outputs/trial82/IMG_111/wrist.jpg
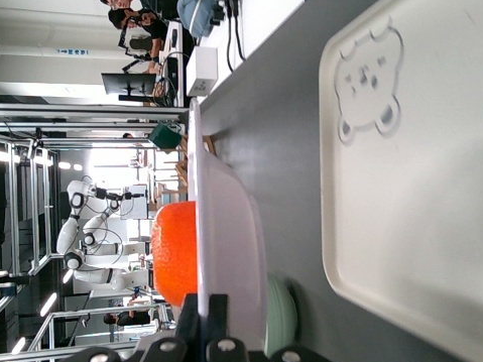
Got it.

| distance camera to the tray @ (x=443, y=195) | 28.1 cm. |
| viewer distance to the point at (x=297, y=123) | 53.7 cm. |
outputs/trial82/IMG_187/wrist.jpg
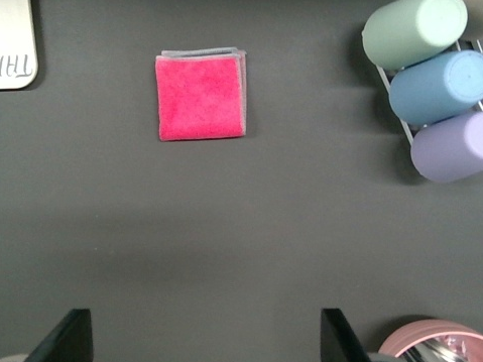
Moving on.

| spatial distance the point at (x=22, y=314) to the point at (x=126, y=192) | 27.3 cm. |
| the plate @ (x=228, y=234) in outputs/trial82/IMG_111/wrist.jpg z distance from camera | 17.7 cm. |
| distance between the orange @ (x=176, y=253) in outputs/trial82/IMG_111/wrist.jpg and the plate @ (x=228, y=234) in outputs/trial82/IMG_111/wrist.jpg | 4.9 cm. |
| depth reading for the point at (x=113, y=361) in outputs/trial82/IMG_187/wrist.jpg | 62.7 cm. |
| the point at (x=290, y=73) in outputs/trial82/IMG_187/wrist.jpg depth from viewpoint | 54.5 cm. |
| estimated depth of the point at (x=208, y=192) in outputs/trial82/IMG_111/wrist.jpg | 17.9 cm. |
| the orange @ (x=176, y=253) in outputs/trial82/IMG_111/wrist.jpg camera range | 21.2 cm. |
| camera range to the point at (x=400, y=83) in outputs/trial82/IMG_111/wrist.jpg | 32.5 cm. |
